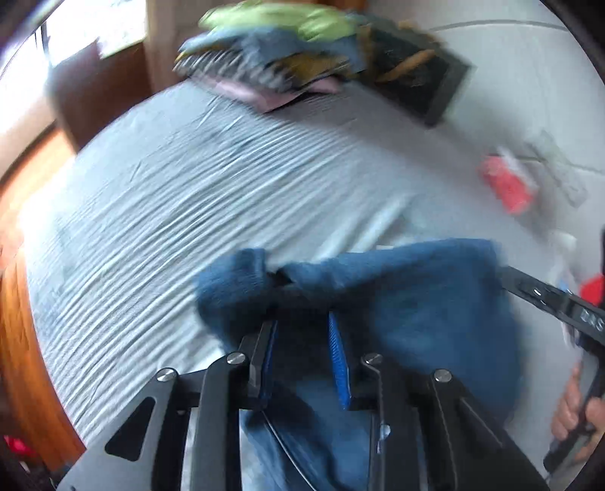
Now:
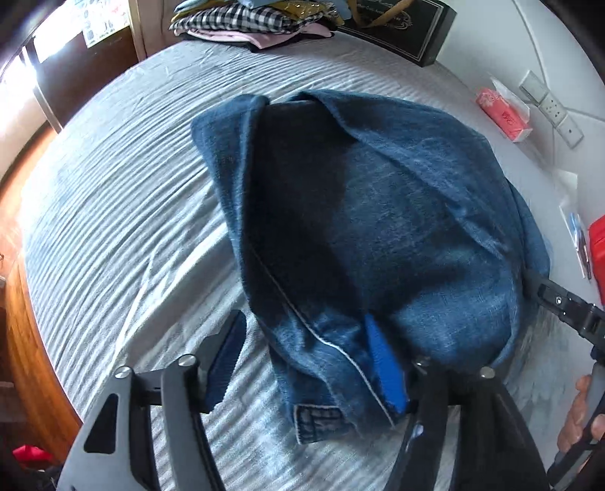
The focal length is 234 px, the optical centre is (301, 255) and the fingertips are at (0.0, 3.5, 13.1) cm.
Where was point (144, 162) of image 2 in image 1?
[143, 261]
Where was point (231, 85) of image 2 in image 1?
[229, 167]
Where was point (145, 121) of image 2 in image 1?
[143, 202]
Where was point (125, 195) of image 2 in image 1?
[128, 295]
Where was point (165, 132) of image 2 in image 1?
[161, 225]
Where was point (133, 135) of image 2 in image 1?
[131, 217]
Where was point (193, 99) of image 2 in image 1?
[190, 182]
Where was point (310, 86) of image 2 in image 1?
[311, 175]
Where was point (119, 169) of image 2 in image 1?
[119, 260]
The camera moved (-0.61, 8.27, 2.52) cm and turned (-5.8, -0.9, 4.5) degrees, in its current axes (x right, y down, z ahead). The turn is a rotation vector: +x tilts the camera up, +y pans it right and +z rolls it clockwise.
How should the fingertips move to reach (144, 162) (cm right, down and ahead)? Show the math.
Match in image 1: (143, 261)
Lens distortion: too large to triangulate
Depth ≈ 16.5 cm
Right of the camera ≈ -14.3 cm
Down from the camera ≈ -8.5 cm
Offset = (right, down, depth) - fingertips = (-14.3, -8.5, 16.5) - (0.0, 3.5, 13.1) = (-14.3, -12.0, 3.4) cm
Would closing now pinch that exact spot? no
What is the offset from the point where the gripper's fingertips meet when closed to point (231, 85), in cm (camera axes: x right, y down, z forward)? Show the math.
Match in image 1: (229, 167)
Lens distortion: too large to triangulate
Depth ≈ 21.6 cm
Right of the camera ≈ -8.5 cm
Down from the camera ≈ -20.5 cm
Offset = (right, down, depth) - fingertips = (-8.5, -20.5, 21.6) - (0.0, 3.5, 13.1) = (-8.5, -24.0, 8.5) cm
Would closing now pinch that exact spot? no
